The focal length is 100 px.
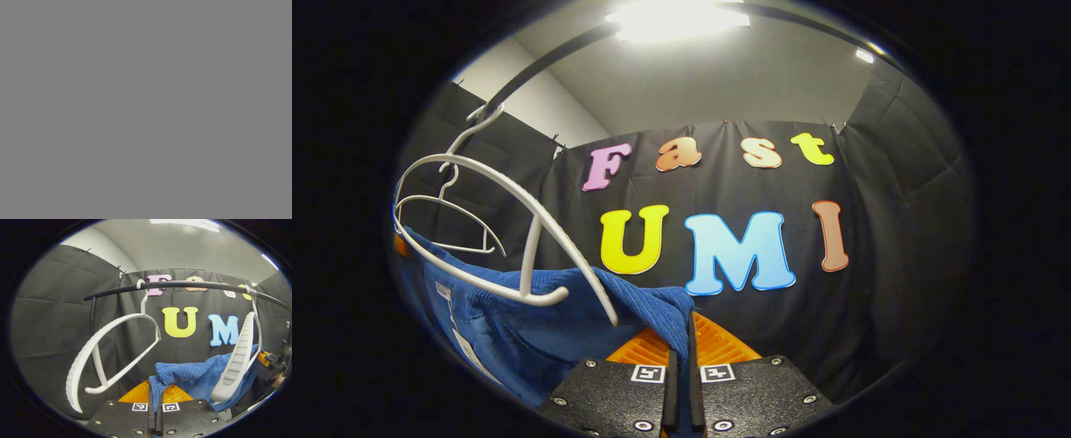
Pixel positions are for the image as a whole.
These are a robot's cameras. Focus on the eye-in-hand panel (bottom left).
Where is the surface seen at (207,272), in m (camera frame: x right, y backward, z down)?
(0.738, -0.827, -0.802)

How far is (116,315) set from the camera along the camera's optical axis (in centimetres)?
104.9

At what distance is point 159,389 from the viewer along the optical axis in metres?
0.097

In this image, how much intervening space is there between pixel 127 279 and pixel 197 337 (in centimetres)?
112.6

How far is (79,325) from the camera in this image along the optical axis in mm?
675

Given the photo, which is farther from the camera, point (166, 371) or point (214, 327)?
point (214, 327)

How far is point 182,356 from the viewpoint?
2.420ft

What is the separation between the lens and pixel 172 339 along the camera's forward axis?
805 mm

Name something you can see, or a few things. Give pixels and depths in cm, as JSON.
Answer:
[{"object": "blue garment", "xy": [189, 374], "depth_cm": 11.4}]

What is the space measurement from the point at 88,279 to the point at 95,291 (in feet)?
0.554

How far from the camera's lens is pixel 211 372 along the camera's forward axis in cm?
13.5

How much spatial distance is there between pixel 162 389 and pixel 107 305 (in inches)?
40.30

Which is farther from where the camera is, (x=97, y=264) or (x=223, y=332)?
(x=97, y=264)

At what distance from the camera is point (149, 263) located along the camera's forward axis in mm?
2118

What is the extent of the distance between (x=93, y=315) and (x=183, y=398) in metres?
0.324

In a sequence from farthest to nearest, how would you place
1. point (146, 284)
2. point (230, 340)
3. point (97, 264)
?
point (97, 264)
point (230, 340)
point (146, 284)

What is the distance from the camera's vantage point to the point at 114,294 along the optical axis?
103.8 centimetres

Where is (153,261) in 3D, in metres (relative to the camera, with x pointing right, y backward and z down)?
(0.171, -2.043, -2.052)
